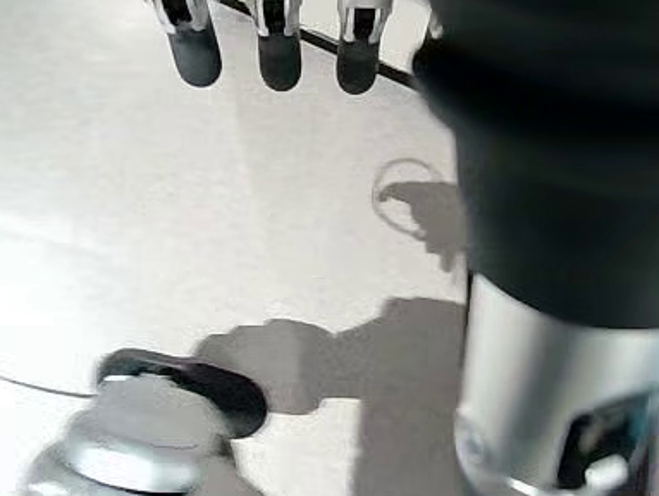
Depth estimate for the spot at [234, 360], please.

64.4 centimetres

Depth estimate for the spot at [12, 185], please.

60.6 centimetres

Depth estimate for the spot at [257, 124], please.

69.7 centimetres

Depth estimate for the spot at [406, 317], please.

71.0 centimetres

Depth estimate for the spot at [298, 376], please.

66.2 centimetres

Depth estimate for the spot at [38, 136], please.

62.1 centimetres

